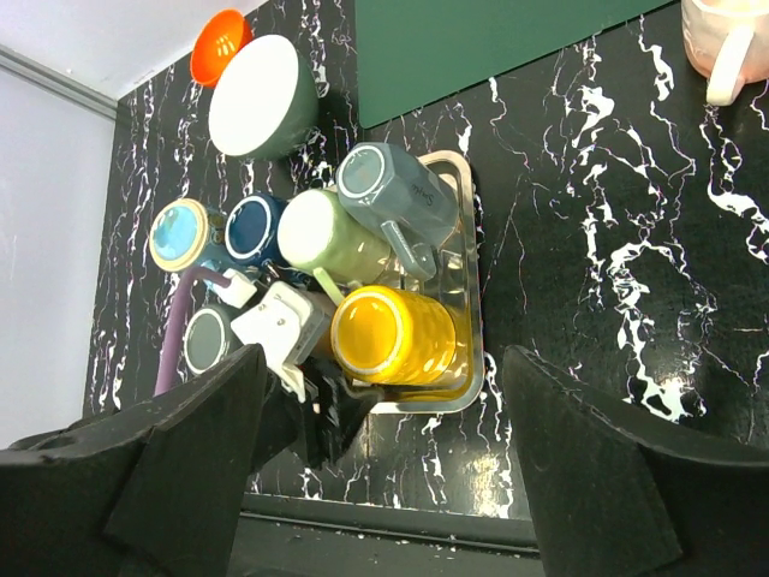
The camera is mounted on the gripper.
What distance lies between the metal tray at (x=470, y=299) and the tips of the gripper?
(A) 29.9 cm (B) 14.6 cm
(A)
